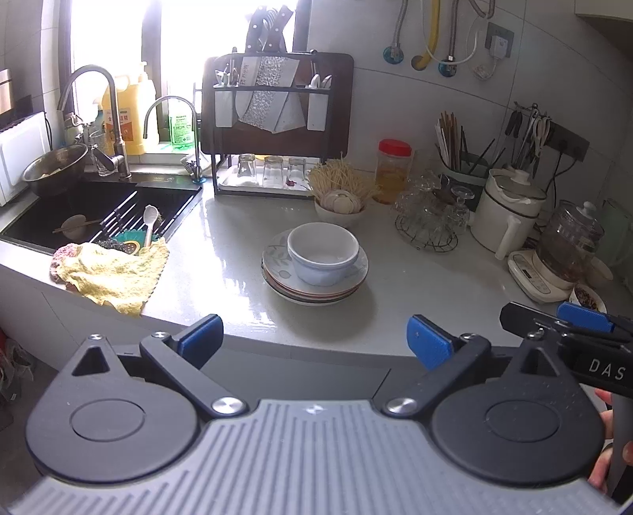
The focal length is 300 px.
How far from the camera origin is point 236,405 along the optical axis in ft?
0.20

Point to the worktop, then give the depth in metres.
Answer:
(415, 285), 0.571 metres

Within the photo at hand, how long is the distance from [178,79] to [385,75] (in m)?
0.70

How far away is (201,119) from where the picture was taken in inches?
26.42

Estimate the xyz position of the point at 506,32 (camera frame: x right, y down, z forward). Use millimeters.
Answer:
(553, -628, 548)

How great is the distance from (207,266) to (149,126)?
67.7 centimetres

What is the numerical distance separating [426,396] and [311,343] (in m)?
0.40

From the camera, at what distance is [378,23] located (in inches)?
24.16

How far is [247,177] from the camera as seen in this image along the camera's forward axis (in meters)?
0.82

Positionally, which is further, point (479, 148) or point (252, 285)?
point (479, 148)

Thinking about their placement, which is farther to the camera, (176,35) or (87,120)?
(87,120)

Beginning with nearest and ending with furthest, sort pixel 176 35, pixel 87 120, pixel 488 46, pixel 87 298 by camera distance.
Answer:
pixel 87 298 → pixel 488 46 → pixel 176 35 → pixel 87 120

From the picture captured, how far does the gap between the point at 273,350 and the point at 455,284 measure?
1.300 feet

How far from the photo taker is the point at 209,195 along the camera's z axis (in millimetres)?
777

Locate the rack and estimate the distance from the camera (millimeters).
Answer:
(277, 131), 701 millimeters

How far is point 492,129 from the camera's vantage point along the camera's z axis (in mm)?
750

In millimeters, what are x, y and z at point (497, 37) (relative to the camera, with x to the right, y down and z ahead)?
(513, -599, 555)

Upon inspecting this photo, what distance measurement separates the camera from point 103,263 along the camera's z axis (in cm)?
50.5

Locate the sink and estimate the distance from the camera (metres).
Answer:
(99, 210), 0.879 metres

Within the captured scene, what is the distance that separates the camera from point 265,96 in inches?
24.87
